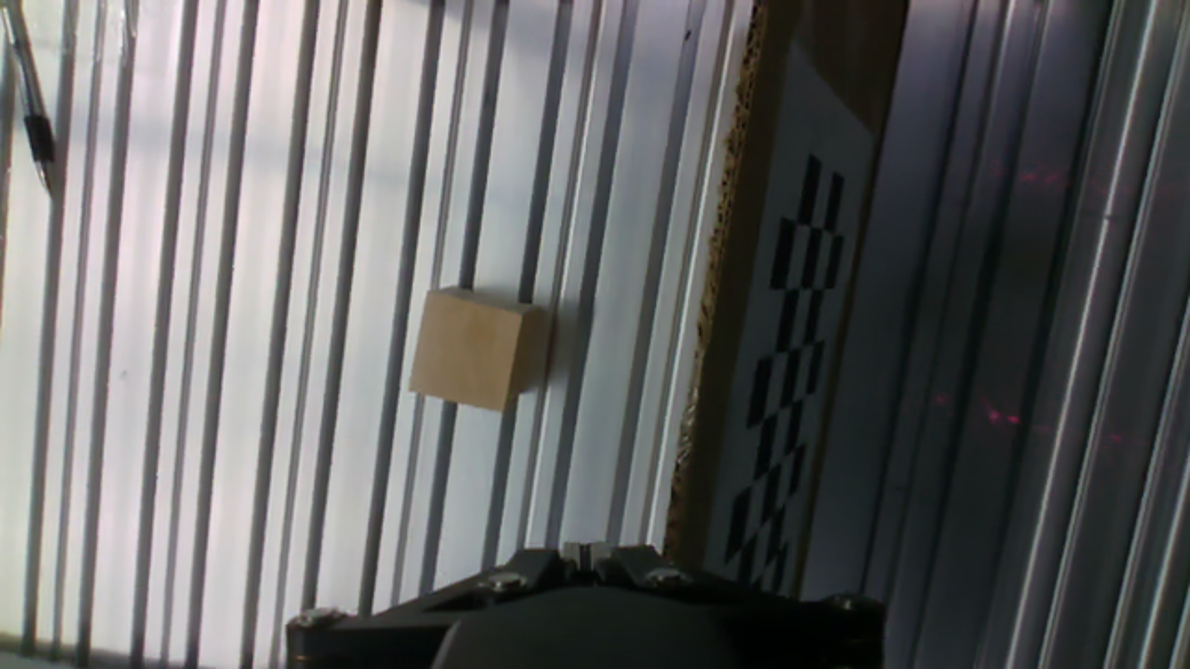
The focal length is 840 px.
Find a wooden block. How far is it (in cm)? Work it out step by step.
Location: (480, 342)
Opposite edges: (469, 403), (490, 297)
Apparent span = √((490 − 469)² + (403 − 297)²) = 108 px
Actual span ≈ 6.3 cm
Distance from the camera = focal length × actual span ÷ apparent span = 840 × 6.3 ÷ 108 = 49.0 cm
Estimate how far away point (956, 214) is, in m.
0.512
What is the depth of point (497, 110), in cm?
53.0
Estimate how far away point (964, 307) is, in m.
0.518
